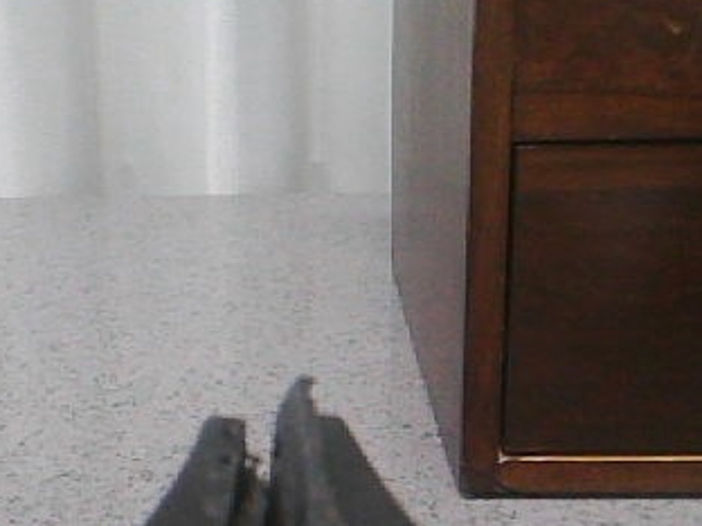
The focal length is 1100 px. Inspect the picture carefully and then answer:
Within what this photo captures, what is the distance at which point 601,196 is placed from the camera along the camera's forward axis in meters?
0.333

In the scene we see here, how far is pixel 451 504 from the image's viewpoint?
1.170 ft

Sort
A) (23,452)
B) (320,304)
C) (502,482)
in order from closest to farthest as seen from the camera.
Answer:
(502,482) → (23,452) → (320,304)

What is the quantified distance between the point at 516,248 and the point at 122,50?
18.95 inches

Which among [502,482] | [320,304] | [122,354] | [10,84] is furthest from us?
[10,84]

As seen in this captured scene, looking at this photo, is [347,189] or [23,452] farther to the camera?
[347,189]

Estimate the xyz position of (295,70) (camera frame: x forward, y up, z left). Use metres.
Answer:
(0.764, 0.134, 0.038)

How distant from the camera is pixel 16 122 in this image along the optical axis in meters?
0.759

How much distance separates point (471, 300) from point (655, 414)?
0.070 m

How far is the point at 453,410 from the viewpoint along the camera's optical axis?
1.206 feet

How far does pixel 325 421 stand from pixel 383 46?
674 mm

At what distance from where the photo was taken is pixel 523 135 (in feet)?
1.074

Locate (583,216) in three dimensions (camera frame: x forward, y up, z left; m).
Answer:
(0.335, 0.014, -0.069)

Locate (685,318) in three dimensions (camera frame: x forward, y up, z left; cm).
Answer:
(34.5, -1.7, -10.1)

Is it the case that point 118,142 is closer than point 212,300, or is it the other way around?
point 212,300

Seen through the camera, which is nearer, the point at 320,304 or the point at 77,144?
the point at 320,304

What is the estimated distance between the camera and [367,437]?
40.3 cm

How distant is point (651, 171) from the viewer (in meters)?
0.331

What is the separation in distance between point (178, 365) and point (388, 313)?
4.48 inches

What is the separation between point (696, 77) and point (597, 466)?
0.124 metres

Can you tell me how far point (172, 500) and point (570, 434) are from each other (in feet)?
0.909

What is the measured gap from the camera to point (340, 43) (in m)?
0.761

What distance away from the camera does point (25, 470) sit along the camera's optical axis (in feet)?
1.233
